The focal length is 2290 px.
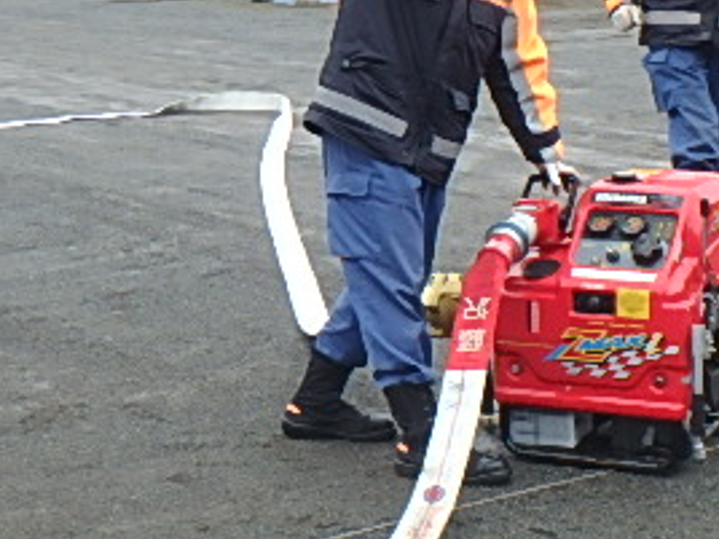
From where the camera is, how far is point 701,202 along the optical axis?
21.0ft

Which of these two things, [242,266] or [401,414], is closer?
[401,414]

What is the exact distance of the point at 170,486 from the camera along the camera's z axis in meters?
6.29

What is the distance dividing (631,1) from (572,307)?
10.8 ft

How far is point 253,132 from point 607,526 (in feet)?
25.6

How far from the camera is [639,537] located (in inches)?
226

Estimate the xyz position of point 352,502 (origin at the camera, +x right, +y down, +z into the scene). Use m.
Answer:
(-0.02, 0.62, 6.09)

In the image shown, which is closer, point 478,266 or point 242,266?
point 478,266

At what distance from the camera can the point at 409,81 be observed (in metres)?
6.37

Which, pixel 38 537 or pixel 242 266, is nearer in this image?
pixel 38 537

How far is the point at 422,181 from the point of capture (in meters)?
6.46

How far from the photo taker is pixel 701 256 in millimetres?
6315

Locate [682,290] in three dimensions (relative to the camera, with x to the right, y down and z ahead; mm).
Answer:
(872, 58, 6132)

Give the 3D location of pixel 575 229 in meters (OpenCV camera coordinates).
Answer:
(0.60, -0.11, 6.38)

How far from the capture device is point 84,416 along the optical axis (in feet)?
23.2

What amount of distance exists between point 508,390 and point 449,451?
37 cm

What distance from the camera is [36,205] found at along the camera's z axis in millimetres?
10932

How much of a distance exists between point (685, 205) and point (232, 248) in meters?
3.70

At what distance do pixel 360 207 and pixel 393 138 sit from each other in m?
0.22

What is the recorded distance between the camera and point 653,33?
9.01 meters

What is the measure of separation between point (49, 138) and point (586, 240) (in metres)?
7.31
